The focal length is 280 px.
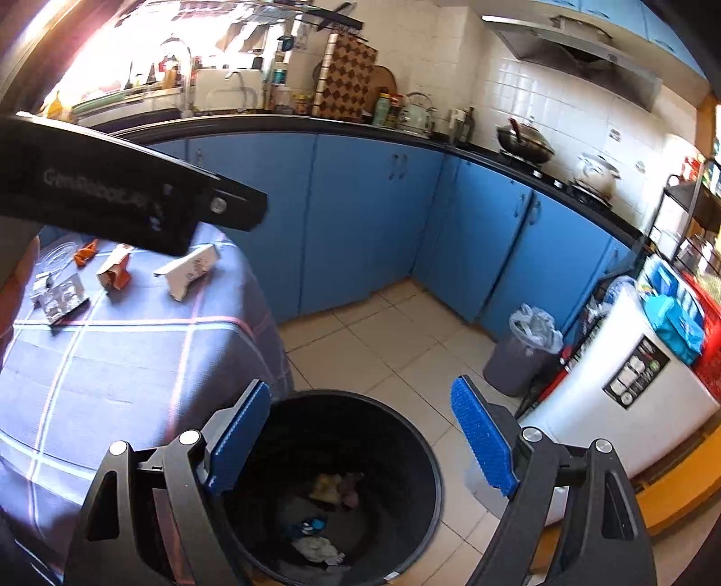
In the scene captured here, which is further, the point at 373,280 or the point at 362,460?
the point at 373,280

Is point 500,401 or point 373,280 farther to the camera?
point 373,280

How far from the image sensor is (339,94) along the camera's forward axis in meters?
0.97

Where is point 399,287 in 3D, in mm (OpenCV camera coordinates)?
(215, -99, 1488)

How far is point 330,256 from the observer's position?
1.03 m

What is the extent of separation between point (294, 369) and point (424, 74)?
1753mm

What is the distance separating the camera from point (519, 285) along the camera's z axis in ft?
3.48

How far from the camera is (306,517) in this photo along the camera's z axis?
1.123 feet

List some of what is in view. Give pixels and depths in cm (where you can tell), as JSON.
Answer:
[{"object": "white carton", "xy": [189, 269], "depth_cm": 27.6}, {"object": "round table", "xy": [112, 360]}, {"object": "orange-and-white carton", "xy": [114, 270]}, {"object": "orange scrap", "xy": [85, 252]}, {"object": "yellow pouch", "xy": [328, 486], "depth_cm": 38.2}, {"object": "black trash bin", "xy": [423, 446], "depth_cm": 25.7}]

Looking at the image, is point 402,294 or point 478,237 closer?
point 478,237

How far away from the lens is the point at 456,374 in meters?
1.07

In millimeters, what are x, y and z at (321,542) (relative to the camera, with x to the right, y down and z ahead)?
(-59, 358, 302)

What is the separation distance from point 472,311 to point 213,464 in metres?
1.35

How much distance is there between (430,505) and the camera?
217 mm

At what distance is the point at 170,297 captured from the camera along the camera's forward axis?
0.866ft

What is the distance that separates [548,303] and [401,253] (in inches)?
29.11

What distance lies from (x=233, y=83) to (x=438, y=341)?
1415 millimetres

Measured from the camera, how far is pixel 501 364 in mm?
986
